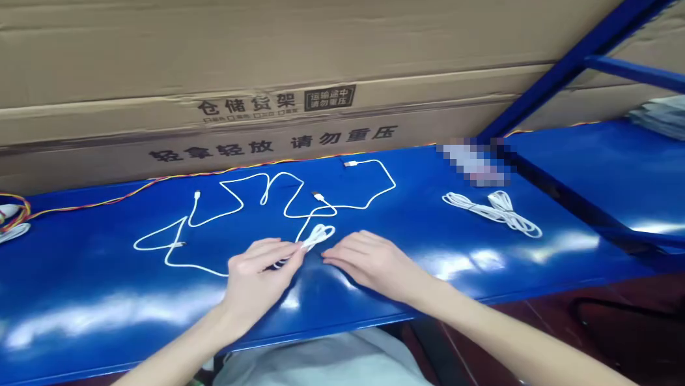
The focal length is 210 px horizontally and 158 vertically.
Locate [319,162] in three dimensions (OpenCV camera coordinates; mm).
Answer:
(-56, -94, 476)

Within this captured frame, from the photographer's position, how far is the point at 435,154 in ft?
1.819

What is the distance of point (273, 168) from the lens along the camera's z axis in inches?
17.65

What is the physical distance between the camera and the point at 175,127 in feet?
0.889

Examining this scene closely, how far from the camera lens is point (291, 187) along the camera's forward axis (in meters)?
0.412

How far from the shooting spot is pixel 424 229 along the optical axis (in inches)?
17.69

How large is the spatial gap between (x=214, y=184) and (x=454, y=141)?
592mm

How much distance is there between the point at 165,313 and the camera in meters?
0.264

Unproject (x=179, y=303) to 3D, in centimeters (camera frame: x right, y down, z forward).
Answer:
(-23.5, 21.3, 27.5)

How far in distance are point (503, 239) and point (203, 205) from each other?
591 millimetres

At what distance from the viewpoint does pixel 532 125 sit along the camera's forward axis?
0.610 meters

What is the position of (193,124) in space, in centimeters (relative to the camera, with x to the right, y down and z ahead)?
(-23.4, -14.3, 27.5)

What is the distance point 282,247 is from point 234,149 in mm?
263

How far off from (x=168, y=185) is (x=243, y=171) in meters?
0.164

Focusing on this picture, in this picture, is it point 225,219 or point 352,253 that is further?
point 225,219

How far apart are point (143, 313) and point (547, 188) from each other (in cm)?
76.0

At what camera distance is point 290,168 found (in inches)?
17.87

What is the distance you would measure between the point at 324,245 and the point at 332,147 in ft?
0.894

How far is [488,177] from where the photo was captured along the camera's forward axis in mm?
503
